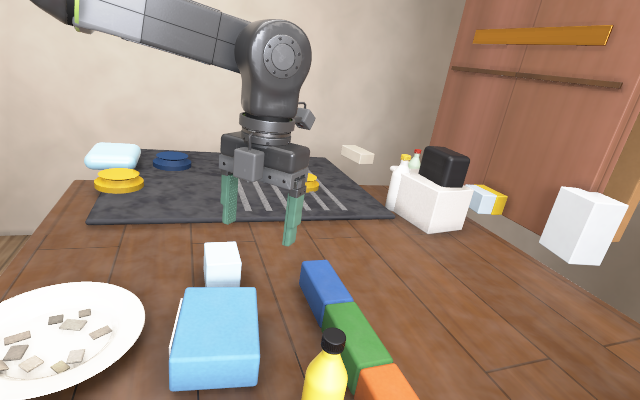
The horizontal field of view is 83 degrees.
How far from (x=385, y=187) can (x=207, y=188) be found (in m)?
0.655

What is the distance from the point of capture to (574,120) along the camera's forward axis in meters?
1.021

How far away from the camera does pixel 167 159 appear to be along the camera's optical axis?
1.154 m

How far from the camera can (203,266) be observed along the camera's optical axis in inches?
28.19

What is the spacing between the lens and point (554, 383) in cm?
55.6

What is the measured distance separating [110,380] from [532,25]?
4.608ft

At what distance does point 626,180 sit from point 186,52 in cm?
129.8

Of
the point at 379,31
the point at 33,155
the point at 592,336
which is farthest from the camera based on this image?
the point at 379,31

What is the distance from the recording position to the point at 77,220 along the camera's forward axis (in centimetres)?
81.5

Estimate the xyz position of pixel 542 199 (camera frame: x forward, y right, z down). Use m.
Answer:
(1.112, 0.687, -0.002)

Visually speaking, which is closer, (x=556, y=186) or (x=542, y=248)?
(x=556, y=186)

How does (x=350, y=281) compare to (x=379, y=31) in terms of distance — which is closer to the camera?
(x=350, y=281)

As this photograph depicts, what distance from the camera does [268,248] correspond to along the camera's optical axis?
81.7 cm

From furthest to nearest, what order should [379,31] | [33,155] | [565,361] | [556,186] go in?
[379,31]
[33,155]
[556,186]
[565,361]

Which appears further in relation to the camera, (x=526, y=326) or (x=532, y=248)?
(x=532, y=248)

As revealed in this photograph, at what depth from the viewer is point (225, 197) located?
0.505 metres

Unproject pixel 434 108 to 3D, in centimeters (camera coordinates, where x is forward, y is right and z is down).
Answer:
(262.3, 83.4, -66.7)

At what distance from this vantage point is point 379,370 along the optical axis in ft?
1.510

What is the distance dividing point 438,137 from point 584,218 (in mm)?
734

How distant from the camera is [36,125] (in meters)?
1.867

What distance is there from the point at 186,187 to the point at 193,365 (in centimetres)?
69.4

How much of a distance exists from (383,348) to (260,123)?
1.125 feet

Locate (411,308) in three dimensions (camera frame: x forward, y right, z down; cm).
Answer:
(68.3, 17.4, 20.6)
